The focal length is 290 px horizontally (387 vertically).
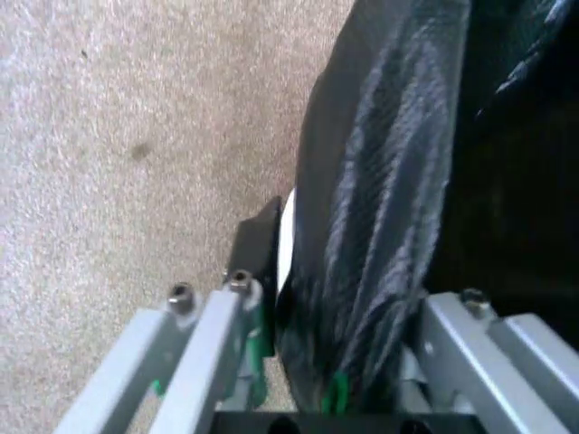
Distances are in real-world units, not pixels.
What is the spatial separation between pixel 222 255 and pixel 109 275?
0.109m

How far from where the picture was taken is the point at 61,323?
0.896ft

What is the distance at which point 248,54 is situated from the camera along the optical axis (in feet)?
1.103

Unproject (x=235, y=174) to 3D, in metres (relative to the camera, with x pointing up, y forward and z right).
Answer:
(0.038, 0.324, -0.057)

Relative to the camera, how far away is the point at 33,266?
10.65 inches

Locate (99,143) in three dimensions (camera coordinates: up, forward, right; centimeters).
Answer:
(5.8, 29.2, -18.9)

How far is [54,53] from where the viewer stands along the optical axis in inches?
11.30

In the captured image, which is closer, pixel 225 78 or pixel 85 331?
pixel 85 331

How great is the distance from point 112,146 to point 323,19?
0.267 meters

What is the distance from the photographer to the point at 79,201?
0.931 feet

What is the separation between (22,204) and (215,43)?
22.5cm

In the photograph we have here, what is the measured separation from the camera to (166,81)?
12.27 inches

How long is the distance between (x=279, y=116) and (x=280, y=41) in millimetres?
69

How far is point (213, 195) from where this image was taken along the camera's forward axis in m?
0.316

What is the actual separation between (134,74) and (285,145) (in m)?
0.170

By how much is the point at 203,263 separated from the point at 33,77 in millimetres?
211

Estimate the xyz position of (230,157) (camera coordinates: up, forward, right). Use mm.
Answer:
(52, 324, -63)

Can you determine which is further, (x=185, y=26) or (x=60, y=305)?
(x=185, y=26)

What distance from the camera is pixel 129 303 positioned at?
11.37 inches

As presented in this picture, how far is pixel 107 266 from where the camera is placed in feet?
0.938
